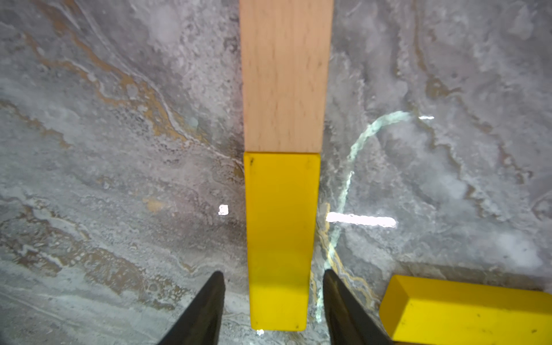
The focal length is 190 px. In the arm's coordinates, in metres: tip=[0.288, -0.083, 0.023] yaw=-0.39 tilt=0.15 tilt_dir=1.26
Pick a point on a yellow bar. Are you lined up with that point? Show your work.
Yellow bar: pixel (281, 239)
Spot straight below the gripper: (274, 279)
Offset right in the image ~ 0.003 m
Offset up in the image ~ 0.024 m
Image right, in the arm's axes = (cos(yaw), sin(yaw)) = (cos(-0.39), sin(-0.39)) = (0.925, -0.380)
Image up, in the arm's axes = (-sin(yaw), cos(yaw)) = (0.380, 0.925)
Move = offset right * image right + offset up * image up = 0.003 * (0.925, -0.380) + 0.024 * (0.380, 0.925) = (0.012, 0.021) m
Target = tip + move = (0.288, -0.083) + (0.012, 0.021) = (0.300, -0.062) m
Length of the move = sqrt(0.012**2 + 0.021**2) = 0.024 m
Lined up (within 0.02 m)? 0.024 >= 0.02, so no
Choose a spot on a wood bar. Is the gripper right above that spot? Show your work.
Wood bar: pixel (285, 74)
Spot straight below the gripper: (274, 279)
Offset right in the image ~ 0.004 m
Offset up in the image ~ 0.086 m
Image right, in the arm's axes = (cos(yaw), sin(yaw)) = (cos(-0.39), sin(-0.39)) = (0.925, -0.380)
Image up, in the arm's axes = (-sin(yaw), cos(yaw)) = (0.380, 0.925)
Move = offset right * image right + offset up * image up = 0.004 * (0.925, -0.380) + 0.086 * (0.380, 0.925) = (0.036, 0.078) m
Target = tip + move = (0.288, -0.083) + (0.036, 0.078) = (0.324, -0.005) m
Length of the move = sqrt(0.036**2 + 0.078**2) = 0.086 m
Lined up (within 0.02 m)? 0.086 >= 0.02, so no
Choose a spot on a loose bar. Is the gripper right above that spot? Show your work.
Loose bar: pixel (466, 310)
Spot straight below the gripper: (274, 279)
Offset right in the image ~ 0.094 m
Offset up in the image ~ -0.014 m
Image right, in the arm's axes = (cos(yaw), sin(yaw)) = (cos(-0.39), sin(-0.39)) = (0.925, -0.380)
Image up, in the arm's axes = (-sin(yaw), cos(yaw)) = (0.380, 0.925)
Move = offset right * image right + offset up * image up = 0.094 * (0.925, -0.380) + (-0.014) * (0.380, 0.925) = (0.082, -0.049) m
Target = tip + move = (0.288, -0.083) + (0.082, -0.049) = (0.370, -0.132) m
Length of the move = sqrt(0.082**2 + (-0.049)**2) = 0.096 m
Lined up (within 0.02 m)? 0.096 >= 0.02, so no
